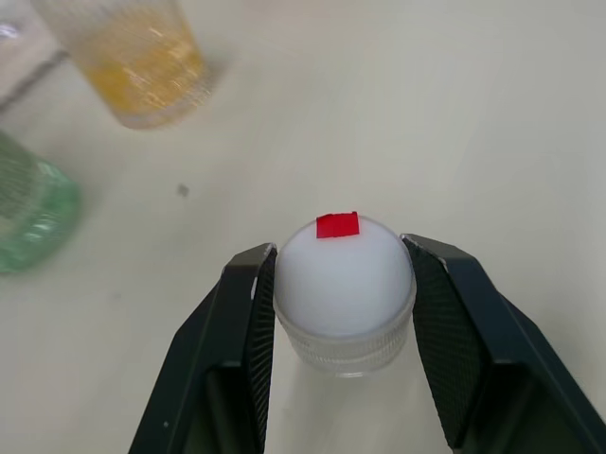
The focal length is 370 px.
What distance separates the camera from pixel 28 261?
0.183m

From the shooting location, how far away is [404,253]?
0.093m

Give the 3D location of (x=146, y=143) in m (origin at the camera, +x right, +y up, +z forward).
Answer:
(-0.098, 0.051, 0.230)

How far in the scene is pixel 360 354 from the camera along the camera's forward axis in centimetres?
8.5

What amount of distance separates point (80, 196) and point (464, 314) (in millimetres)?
217

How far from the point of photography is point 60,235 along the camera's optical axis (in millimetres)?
190

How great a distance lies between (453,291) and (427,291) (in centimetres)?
1.5

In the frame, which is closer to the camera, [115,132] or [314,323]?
[314,323]

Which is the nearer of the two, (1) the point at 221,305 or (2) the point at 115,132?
(1) the point at 221,305

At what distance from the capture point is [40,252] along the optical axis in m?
0.184

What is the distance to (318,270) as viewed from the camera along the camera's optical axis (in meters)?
0.087

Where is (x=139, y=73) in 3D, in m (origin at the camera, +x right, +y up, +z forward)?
(-0.088, 0.082, 0.199)

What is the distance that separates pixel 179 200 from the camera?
0.197 meters

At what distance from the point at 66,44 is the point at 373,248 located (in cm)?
19.8

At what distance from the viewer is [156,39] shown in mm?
188

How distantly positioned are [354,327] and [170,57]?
18.3 centimetres

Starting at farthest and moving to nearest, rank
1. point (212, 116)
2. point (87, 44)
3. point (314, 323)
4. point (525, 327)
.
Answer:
point (212, 116), point (87, 44), point (314, 323), point (525, 327)

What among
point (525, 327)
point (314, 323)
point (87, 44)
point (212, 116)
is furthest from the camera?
point (212, 116)

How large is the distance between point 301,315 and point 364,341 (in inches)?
0.59

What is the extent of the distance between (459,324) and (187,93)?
0.202m

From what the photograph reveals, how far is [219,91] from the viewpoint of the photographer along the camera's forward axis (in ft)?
0.812

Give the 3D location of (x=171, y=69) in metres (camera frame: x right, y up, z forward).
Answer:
(-0.072, 0.085, 0.203)

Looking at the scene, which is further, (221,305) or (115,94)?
(115,94)
